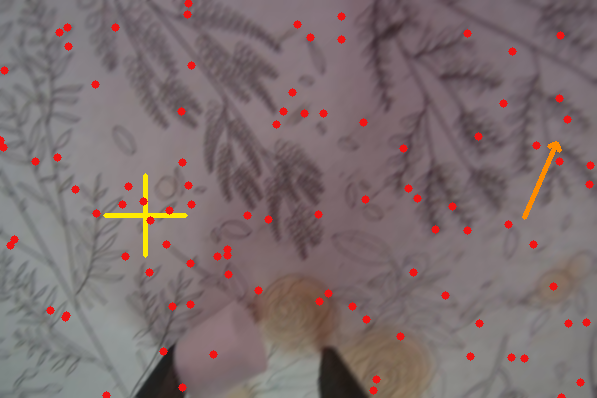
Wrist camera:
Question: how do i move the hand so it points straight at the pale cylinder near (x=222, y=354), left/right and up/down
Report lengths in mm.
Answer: 11 millimeters to the left, 14 millimeters up

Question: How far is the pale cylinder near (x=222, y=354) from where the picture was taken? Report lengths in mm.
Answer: Around 81 millimeters

